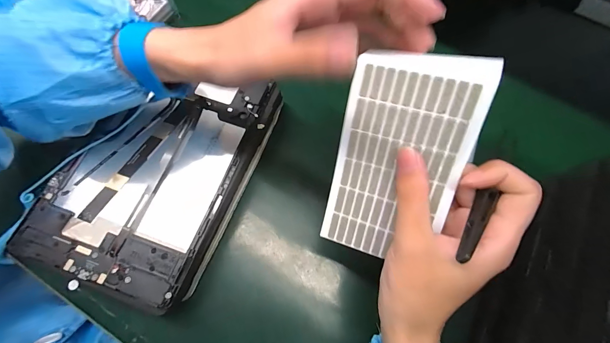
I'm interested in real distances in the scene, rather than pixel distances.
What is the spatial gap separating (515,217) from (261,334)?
241 millimetres

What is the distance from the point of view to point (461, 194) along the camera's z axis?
19.9 cm

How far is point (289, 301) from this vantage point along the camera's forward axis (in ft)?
1.01

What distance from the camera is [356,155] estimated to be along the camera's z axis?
213mm

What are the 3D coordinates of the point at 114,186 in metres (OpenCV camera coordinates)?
(-0.176, 0.014, 0.279)

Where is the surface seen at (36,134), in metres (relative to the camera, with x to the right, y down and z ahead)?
(-0.227, -0.031, 0.257)

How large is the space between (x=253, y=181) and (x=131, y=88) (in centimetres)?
15.6

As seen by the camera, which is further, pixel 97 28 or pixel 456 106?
pixel 97 28

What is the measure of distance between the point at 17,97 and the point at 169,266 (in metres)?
0.17

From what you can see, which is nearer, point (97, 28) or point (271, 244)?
point (97, 28)

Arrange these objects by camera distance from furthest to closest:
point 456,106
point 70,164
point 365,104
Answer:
point 70,164
point 365,104
point 456,106

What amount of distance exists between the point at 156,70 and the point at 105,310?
0.23 meters

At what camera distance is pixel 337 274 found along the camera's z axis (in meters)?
0.31

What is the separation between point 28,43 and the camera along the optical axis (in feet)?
0.65

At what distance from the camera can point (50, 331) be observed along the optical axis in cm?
28.5

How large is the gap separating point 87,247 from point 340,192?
218 mm

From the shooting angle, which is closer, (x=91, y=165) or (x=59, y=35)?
(x=59, y=35)

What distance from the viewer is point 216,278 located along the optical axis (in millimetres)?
315

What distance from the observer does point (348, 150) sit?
0.21 m

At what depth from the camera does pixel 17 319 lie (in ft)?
0.95

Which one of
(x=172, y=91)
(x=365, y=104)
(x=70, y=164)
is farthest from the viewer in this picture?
(x=70, y=164)

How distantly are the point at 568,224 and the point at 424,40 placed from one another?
190mm

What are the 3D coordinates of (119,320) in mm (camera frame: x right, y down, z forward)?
(-174, 140, 286)
